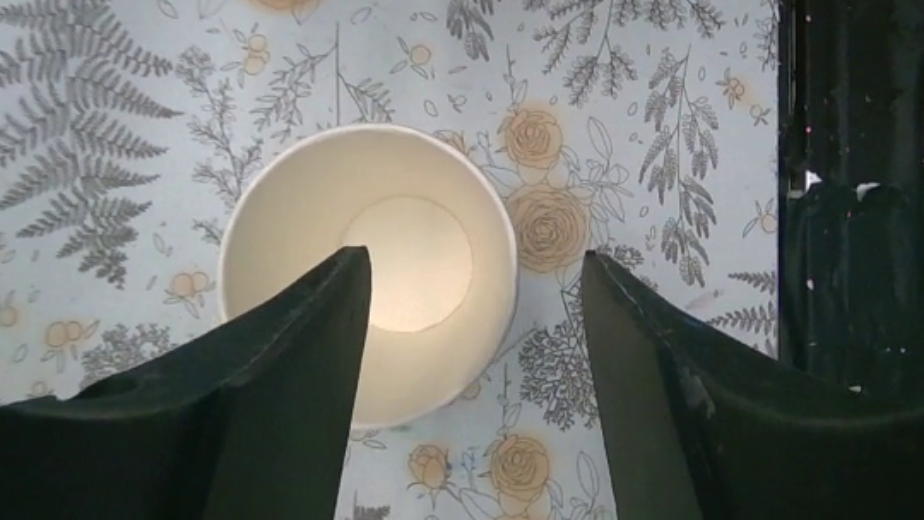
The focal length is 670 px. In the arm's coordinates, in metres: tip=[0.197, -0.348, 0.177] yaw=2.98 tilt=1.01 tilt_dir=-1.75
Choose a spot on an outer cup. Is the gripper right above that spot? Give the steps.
Outer cup: at (385, 189)
Going straight down, the gripper lands at: (473, 272)
Offset right in the picture: about -0.037 m
Offset up in the picture: about 0.034 m
Picture right, in the arm's axes = (cos(yaw), sin(yaw)) = (cos(2.98), sin(2.98)) = (-0.987, 0.161)
Picture up, in the arm's axes = (-sin(yaw), cos(yaw)) = (-0.161, -0.987)
Move = offset right * picture right + offset up * picture up = -0.037 * (-0.987, 0.161) + 0.034 * (-0.161, -0.987) = (0.031, -0.040) m
New position = tip + move = (0.197, -0.348) + (0.031, -0.040) = (0.228, -0.388) m
Distance to move = sqrt(0.031^2 + (-0.040)^2) = 0.051 m
Lined up (within 0.02 m)? 0.051 >= 0.02, so no
